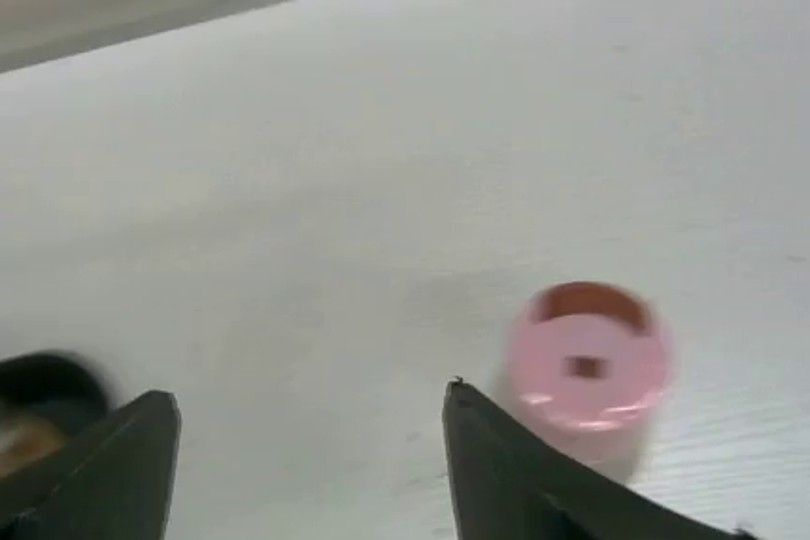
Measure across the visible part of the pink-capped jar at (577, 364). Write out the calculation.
Actual span ≈ 4.3 cm
Opposite edges: (512, 338), (659, 398)
Span in the image = √((659 − 512)² + (398 − 338)²) = 159 px
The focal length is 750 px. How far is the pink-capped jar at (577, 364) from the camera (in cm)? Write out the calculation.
Depth = focal length × actual span ÷ span in the image = 750 × 4.3 ÷ 159 = 20.3 cm
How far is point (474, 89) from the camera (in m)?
0.385
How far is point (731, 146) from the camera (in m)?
0.344
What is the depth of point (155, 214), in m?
0.394
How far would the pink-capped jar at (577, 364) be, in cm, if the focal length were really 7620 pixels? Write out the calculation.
Depth = focal length × actual span ÷ span in the image = 7620 × 4.3 ÷ 159 = 206.1 cm
